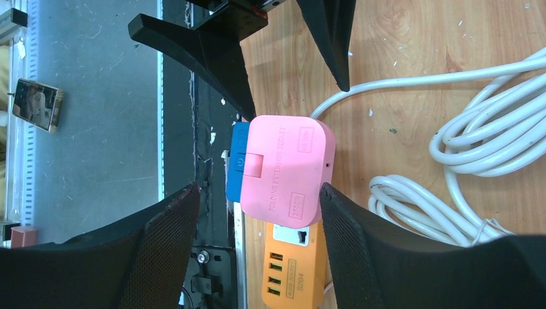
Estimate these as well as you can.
which nearer the pink adapter seen at (290, 146) vs the orange power strip seen at (294, 261) ... the pink adapter
breadth of the pink adapter seen at (290, 146) ... 0.054 m
